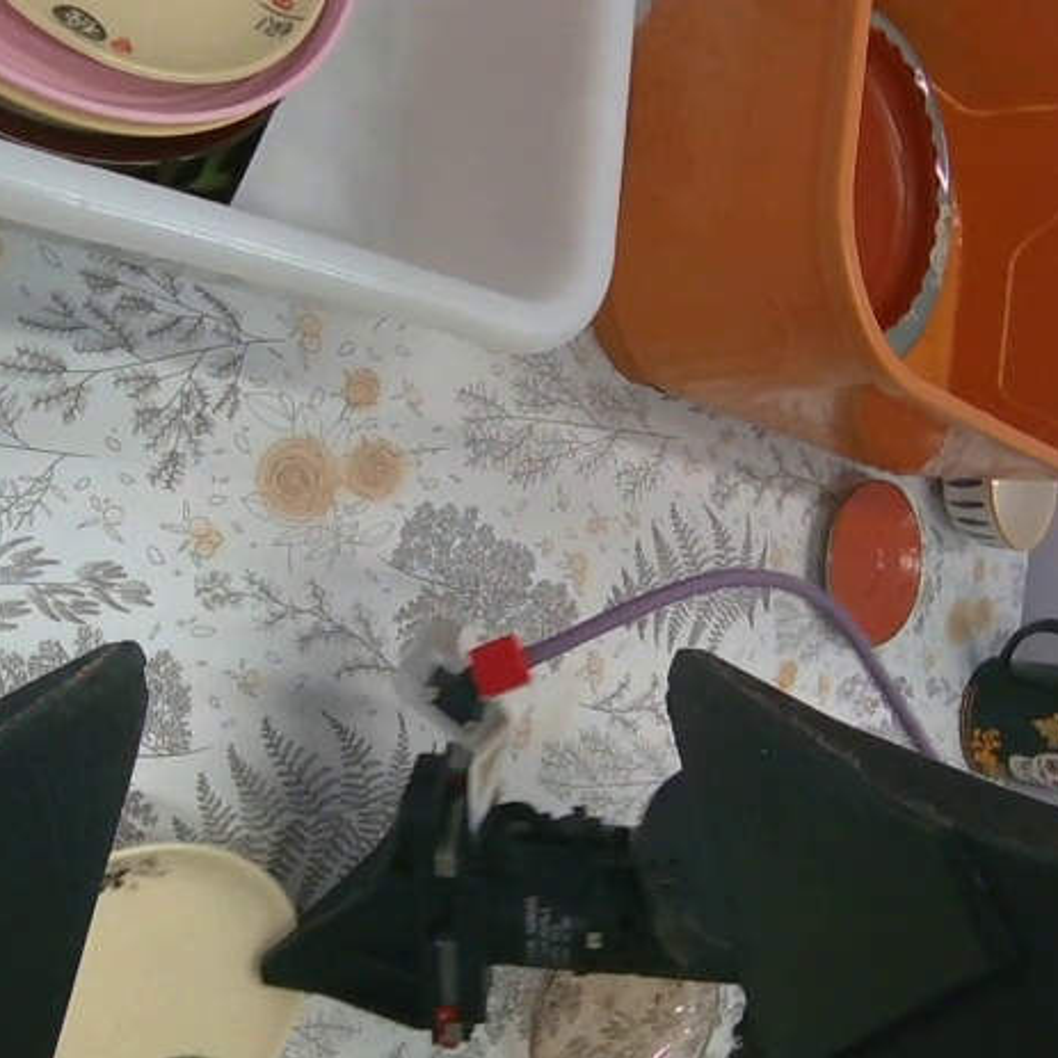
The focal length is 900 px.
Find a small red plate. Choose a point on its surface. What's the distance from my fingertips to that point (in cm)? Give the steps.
Where the fingertips would meet: pixel (405, 665), depth: about 14.9 cm
Small red plate: pixel (876, 547), depth: about 64.6 cm
Forward = object depth - fingertip depth = 64.6 - 14.9 = 49.7 cm
Right of the fingertips: about 33.6 cm
Down from the fingertips: about -2.5 cm
Total distance = sqrt(forward^2 + right^2 + down^2) = sqrt(49.7^2 + 33.6^2 + (-2.5)^2) = 60.0 cm
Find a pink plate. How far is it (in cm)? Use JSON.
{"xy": [28, 58], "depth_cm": 28.3}
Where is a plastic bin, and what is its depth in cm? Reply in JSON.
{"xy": [460, 215], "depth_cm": 38.9}
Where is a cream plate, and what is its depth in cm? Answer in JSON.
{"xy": [170, 39], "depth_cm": 31.5}
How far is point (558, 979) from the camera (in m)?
0.508
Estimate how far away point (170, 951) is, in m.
0.372
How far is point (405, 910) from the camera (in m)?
0.353
